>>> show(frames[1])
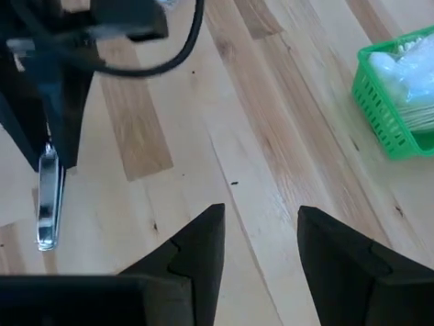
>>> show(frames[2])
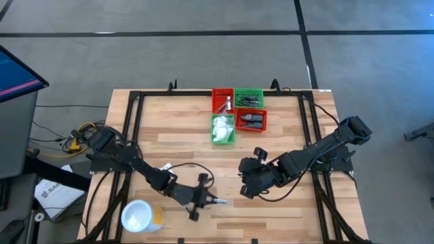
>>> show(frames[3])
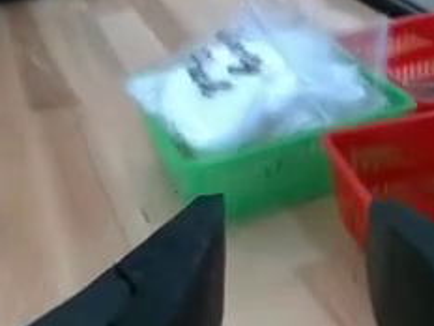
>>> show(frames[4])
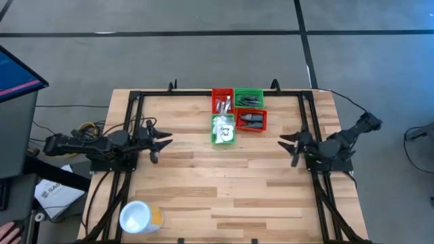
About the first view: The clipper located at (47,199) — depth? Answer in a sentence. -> From the lens, the clipper located at (47,199) is about 19.3cm away.
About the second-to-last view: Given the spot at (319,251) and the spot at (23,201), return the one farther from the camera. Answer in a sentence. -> Measured from the camera, the farther of the spot at (319,251) and the spot at (23,201) is the spot at (23,201).
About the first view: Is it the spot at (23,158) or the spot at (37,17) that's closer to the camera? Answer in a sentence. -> Checking the spot at (23,158) against the spot at (37,17), the one with less depth is the spot at (37,17).
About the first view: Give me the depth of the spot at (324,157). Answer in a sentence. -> Looking through the camera, the spot at (324,157) is about 29.7cm away.
